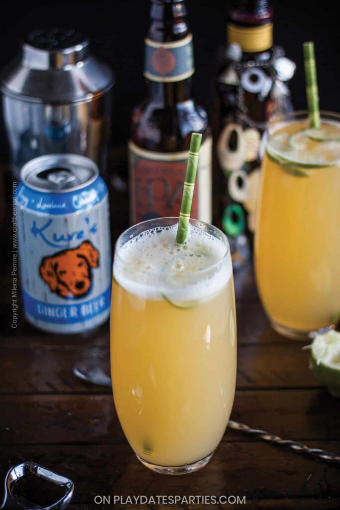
Q: I'm trying to tell which is farther from the camera, the ginger beer can or the lime slice in drink at column 181, row 303. Reply in plain English.
A: As for the ginger beer can and the lime slice in drink at column 181, row 303, the farther away is the ginger beer can.
Q: Looking at this picture, how long is the ginger beer can? Reply in plain English.
A: Physically, the ginger beer can is about 135mm in length.
Q: What is the longest dimension of the glass of yellow cocktail at column 173, row 342? Reply in plain English.
A: The estimate for the length of the glass of yellow cocktail at column 173, row 342 is 160mm.
Q: Give the depth of the bamboo straw at column 189, row 188 relative to the camera. Reply in plain English.
A: The picture puts the bamboo straw at column 189, row 188 at a depth of 671mm.
Q: 130mm wide hole, the ginger beer can pass or not
A: Yep.
Q: How broad is the glass of yellow cocktail at column 173, row 342? Reply in plain English.
A: To fit around the glass of yellow cocktail at column 173, row 342, the fingers should spread 78mm.
